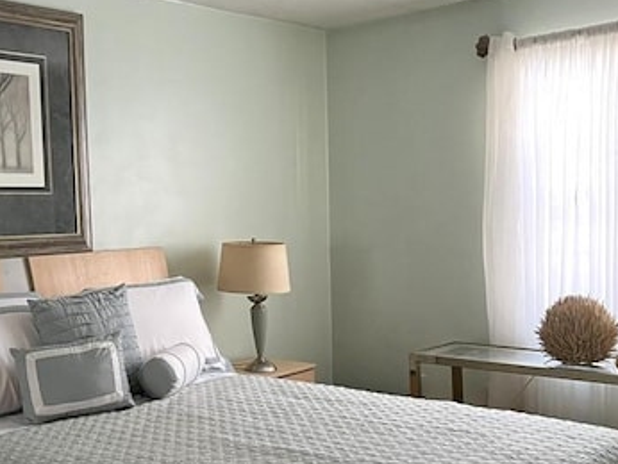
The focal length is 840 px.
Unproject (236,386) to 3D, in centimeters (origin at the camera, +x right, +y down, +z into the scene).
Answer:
(-28, 60, 323)

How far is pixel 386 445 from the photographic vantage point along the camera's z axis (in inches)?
97.0

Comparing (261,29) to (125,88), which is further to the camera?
(261,29)

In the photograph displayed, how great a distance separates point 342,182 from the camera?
5102mm

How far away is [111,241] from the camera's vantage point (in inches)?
153

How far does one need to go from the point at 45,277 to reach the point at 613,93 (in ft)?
8.88

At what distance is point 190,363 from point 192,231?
123 cm

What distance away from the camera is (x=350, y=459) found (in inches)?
91.4

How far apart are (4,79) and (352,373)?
2.71 metres

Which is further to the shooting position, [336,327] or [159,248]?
[336,327]

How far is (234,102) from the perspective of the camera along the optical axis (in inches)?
179

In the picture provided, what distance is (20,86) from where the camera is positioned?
3.49 metres

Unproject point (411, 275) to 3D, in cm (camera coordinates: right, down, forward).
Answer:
(58, 25, 484)

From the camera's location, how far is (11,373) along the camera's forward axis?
279 cm

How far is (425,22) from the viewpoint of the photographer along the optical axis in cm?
473

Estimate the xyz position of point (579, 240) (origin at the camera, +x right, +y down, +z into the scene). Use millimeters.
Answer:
(1289, 42, 4187)

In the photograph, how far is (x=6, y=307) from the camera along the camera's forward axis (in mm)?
2957

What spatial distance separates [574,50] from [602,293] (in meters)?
1.16

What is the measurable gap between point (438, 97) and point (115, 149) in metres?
1.82

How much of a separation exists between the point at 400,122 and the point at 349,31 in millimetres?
652
